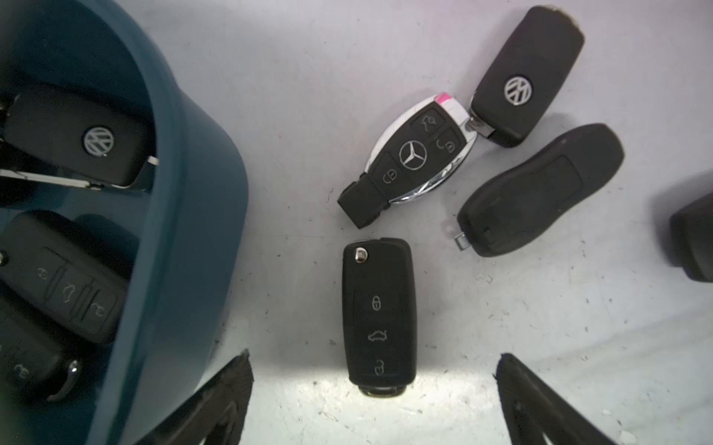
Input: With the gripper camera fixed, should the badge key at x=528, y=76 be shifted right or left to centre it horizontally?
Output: left
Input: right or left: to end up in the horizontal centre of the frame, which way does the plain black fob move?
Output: left
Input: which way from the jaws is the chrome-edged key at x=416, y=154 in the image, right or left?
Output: right
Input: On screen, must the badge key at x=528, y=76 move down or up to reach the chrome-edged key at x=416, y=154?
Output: down
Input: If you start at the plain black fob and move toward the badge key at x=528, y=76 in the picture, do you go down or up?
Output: up
